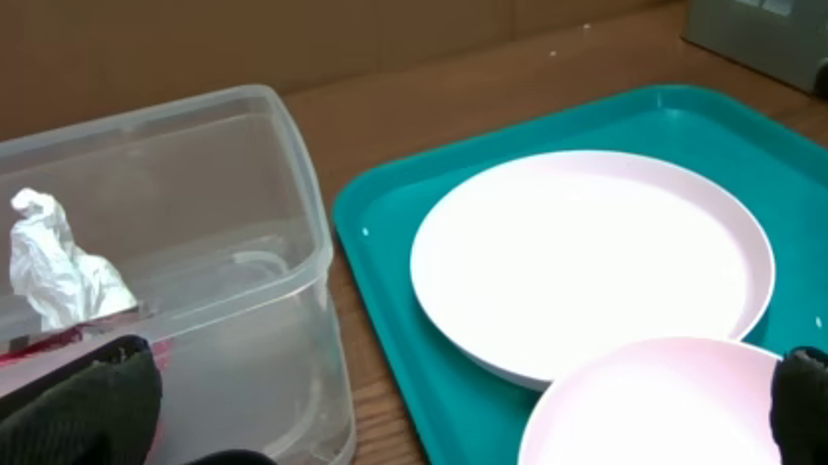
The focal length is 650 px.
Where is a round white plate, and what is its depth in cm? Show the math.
Position in the image: (589, 252)
Edge pixels: (421, 302), (751, 217)
Apparent span = √((751 - 421)² + (302 - 217)²) = 341 px
Actual span ≈ 18.3 cm
Depth = focal length · actual span / apparent span = 650 · 18.3 / 341 = 34.9 cm
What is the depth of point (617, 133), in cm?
47.6
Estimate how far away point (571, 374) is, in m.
0.236
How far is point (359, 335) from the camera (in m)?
0.331
